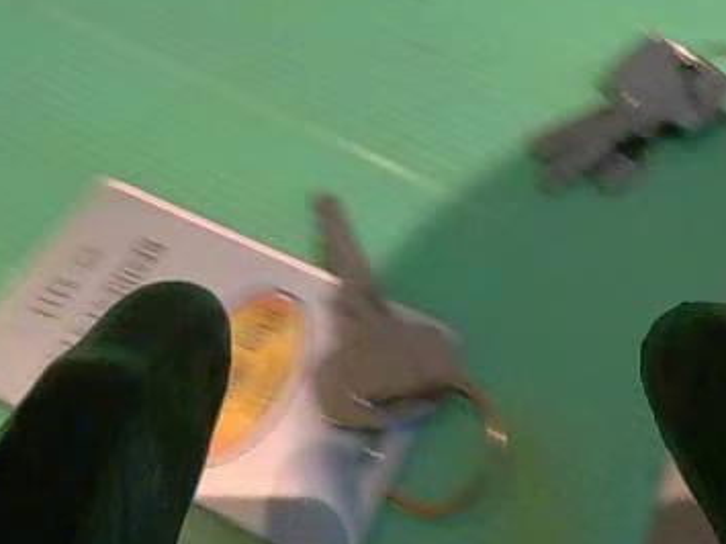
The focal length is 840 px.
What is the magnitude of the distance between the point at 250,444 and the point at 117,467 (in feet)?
0.229

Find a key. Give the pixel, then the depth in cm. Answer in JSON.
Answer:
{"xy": [367, 332], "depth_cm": 14.8}

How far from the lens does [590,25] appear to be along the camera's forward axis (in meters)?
0.191

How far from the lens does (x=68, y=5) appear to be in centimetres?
19.7

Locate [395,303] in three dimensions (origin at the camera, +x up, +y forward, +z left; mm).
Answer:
(-6, 151, -6)

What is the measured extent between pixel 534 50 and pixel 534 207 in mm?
44

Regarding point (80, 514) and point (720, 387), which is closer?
point (80, 514)

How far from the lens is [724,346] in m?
0.087

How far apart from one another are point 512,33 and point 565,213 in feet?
0.167

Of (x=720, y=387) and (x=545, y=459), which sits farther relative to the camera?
(x=545, y=459)

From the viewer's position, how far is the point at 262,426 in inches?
5.45

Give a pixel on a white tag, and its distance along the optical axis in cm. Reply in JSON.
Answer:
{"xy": [95, 264], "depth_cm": 15.5}

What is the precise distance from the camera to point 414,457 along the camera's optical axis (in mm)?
138

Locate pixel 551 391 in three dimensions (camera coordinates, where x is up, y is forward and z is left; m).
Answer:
(-0.021, 0.143, -0.033)

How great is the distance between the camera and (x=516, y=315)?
0.494ft

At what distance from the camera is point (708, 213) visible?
0.540 feet

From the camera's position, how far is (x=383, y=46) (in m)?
0.189

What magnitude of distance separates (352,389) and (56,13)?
0.120 m

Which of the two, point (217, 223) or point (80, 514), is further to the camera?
point (217, 223)
